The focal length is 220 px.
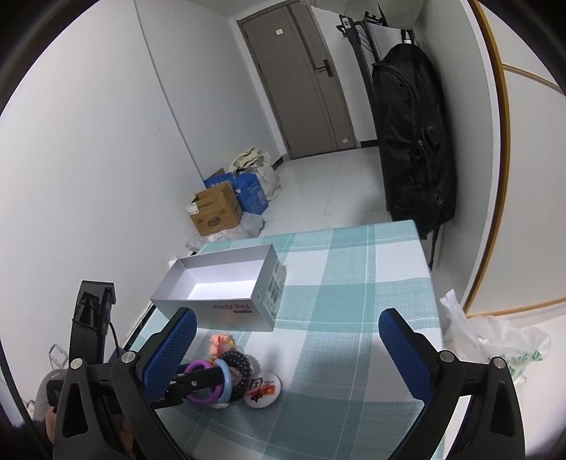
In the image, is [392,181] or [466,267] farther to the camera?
[392,181]

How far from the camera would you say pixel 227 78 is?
1.546 metres

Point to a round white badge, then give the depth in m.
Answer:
[261, 387], 0.183 m

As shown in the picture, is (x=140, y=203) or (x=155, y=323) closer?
(x=155, y=323)

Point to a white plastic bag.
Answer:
[495, 340]

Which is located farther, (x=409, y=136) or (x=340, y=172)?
(x=340, y=172)

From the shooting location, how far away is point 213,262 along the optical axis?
330 mm

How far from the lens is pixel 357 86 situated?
173.2 centimetres

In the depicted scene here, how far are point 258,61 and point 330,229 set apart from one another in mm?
2548

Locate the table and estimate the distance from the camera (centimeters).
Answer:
(353, 300), 24.5 centimeters

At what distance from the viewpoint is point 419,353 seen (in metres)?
0.063

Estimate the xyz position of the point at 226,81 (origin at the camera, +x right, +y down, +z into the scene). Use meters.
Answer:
(-0.568, -1.518, 1.542)

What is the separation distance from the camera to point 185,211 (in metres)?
1.215

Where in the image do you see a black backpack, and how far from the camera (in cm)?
(413, 141), 33.0 cm

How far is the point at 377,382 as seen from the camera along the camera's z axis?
15.7cm

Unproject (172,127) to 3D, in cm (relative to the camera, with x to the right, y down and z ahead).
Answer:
(-72.3, -74.3, 107.9)

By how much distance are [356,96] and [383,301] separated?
2354mm

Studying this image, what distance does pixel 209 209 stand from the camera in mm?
1150

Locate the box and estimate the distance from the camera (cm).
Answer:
(219,283), 35.1 cm

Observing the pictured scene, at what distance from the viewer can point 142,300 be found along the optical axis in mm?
913

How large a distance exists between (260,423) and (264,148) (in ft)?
7.720

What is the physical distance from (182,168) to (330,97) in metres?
1.728
